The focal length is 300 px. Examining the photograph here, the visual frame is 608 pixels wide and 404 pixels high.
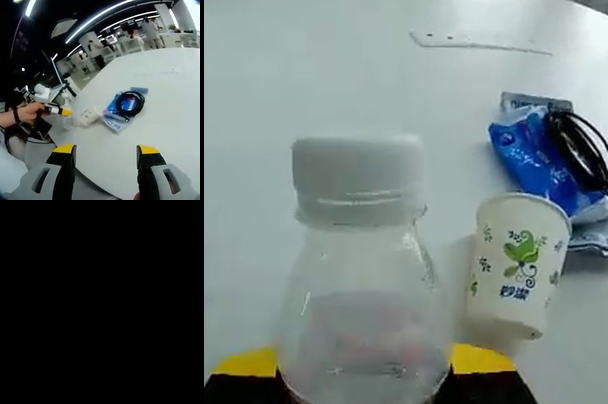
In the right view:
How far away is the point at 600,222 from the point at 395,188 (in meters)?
0.28

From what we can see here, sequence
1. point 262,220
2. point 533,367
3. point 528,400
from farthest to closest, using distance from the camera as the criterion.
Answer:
point 262,220
point 533,367
point 528,400

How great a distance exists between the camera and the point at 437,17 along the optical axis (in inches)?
19.95

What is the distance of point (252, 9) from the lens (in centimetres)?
49.7

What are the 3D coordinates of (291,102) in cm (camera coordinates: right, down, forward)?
(-12.5, -11.3, 30.9)

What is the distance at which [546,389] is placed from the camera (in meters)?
0.17

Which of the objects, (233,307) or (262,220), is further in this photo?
(262,220)

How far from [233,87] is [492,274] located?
36.0 cm

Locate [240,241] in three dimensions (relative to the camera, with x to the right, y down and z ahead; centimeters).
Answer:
(-12.9, 3.0, 21.0)

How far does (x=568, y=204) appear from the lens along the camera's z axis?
0.24m

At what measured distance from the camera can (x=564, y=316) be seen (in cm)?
21.0

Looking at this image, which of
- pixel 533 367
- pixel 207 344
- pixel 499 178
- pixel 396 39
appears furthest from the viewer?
pixel 396 39

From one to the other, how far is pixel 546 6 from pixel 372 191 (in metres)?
1.09

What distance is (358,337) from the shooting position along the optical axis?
7.7 cm

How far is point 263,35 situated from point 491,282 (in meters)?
0.50

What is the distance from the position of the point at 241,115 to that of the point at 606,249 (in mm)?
392

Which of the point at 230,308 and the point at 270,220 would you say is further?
the point at 270,220

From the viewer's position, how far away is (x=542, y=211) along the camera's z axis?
7.16 inches

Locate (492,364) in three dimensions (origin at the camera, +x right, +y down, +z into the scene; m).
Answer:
(0.031, 0.054, 0.088)

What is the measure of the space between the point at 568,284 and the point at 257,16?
0.66m

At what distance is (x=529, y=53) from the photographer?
474 mm

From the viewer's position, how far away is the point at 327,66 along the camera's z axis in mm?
358

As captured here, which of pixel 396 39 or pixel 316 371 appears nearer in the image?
pixel 316 371
